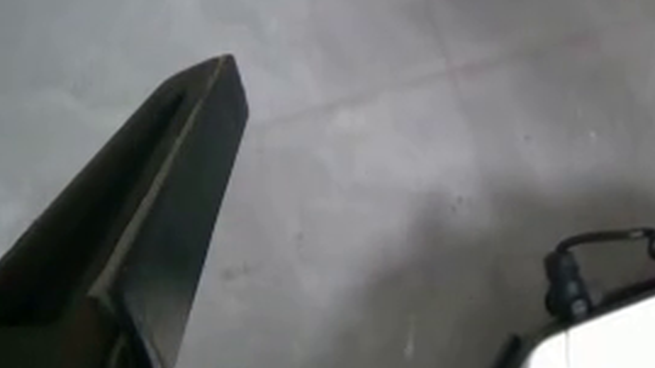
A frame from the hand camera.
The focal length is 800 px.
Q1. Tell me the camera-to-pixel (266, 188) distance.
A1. Close to 79.2 cm.

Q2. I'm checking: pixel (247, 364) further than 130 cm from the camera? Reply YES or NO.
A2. NO.

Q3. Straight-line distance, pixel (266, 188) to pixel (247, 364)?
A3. Close to 16.4 cm.

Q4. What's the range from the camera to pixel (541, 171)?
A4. It's about 76.8 cm away.

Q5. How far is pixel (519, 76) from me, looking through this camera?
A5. The camera is 78.9 cm from pixel (519, 76).

